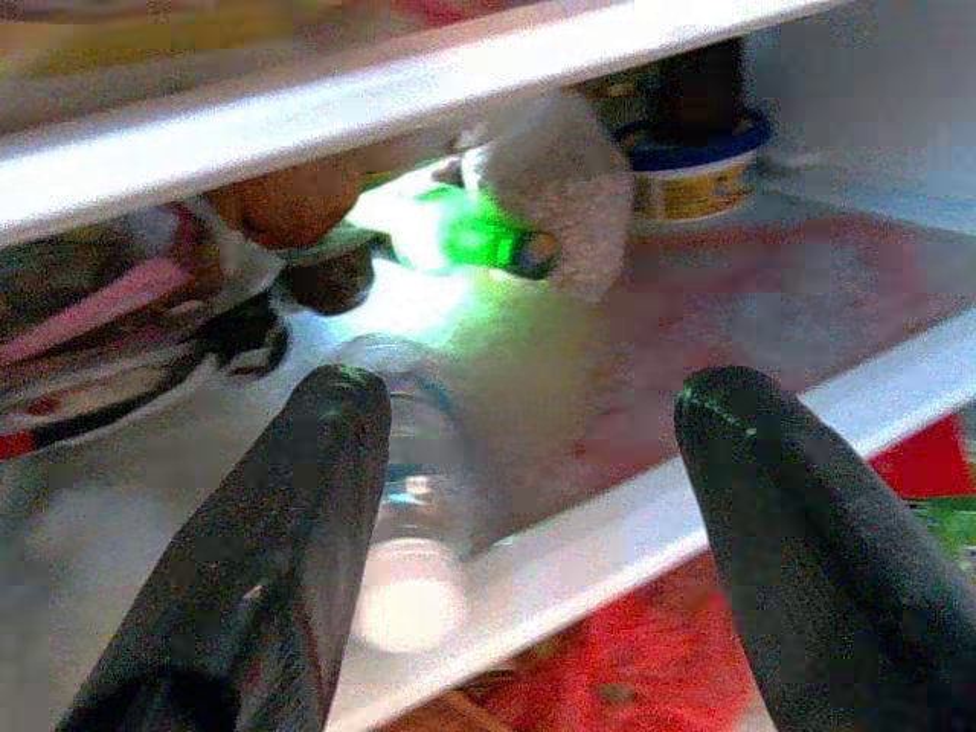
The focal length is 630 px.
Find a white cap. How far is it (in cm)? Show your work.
Pixel: (412, 593)
Edges: (409, 539), (409, 651)
Apparent span = 651 - 539 = 112 px
Physical span: about 3.2 cm
Depth = focal length * physical span / apparent span = 630 * 3.2 / 112 = 18.0 cm
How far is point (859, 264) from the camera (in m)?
0.337
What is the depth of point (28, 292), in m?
0.342
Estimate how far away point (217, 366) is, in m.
0.351
